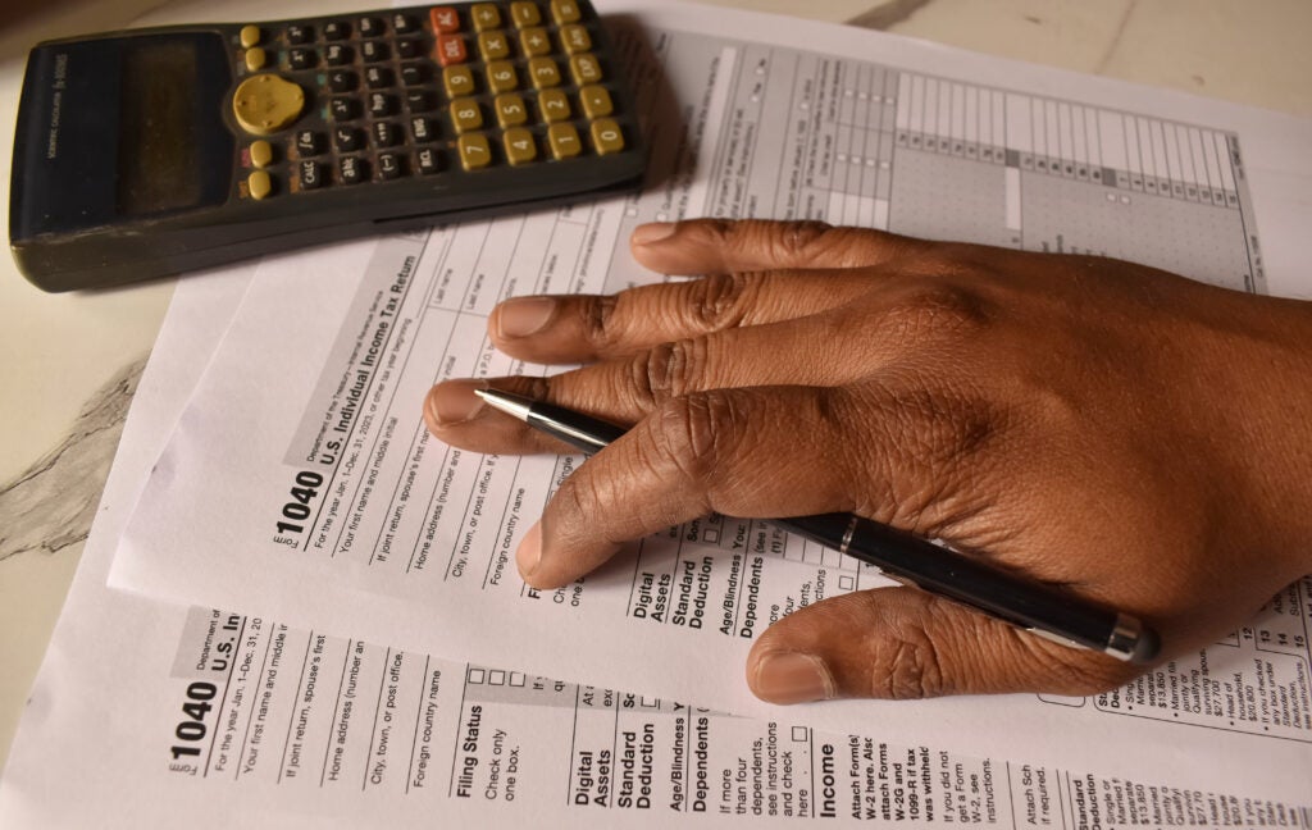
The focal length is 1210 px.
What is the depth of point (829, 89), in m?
0.340
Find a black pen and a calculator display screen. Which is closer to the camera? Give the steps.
Black pen: pixel (900, 552), depth ≈ 23.9 cm
Calculator display screen: pixel (158, 128), depth ≈ 29.2 cm
Depths: 23.9 < 29.2
Answer: black pen
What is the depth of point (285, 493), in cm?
26.0
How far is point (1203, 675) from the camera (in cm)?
25.3
